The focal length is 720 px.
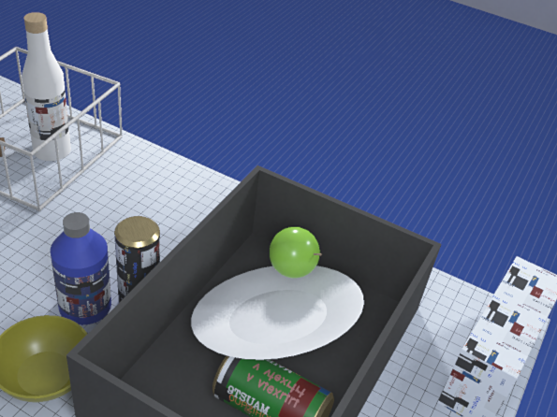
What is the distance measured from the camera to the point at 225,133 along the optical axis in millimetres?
2826

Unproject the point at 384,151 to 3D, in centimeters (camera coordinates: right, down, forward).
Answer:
(41.4, -22.2, 284.2)

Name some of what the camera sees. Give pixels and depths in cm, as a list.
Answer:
- bottle (80, 271): 81.7 cm
- plate (276, 313): 85.7 cm

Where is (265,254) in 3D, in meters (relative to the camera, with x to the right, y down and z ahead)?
(-0.018, 0.065, 1.004)

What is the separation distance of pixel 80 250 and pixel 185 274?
0.133m

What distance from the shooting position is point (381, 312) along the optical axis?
94.8cm

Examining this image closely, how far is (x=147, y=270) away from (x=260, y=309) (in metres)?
0.145

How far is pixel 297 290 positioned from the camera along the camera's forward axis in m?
0.900

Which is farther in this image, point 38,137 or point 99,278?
point 38,137

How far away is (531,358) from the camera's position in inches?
36.32

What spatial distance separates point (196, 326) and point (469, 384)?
314 millimetres

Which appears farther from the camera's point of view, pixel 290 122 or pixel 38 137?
pixel 290 122

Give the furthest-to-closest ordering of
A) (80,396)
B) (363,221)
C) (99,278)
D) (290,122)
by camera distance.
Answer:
(290,122)
(363,221)
(99,278)
(80,396)

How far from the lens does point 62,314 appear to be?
881mm

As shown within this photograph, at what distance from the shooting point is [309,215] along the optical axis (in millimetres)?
958

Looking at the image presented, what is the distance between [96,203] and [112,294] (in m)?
0.182

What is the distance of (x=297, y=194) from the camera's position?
94.7 centimetres

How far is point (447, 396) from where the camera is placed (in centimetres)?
84.0
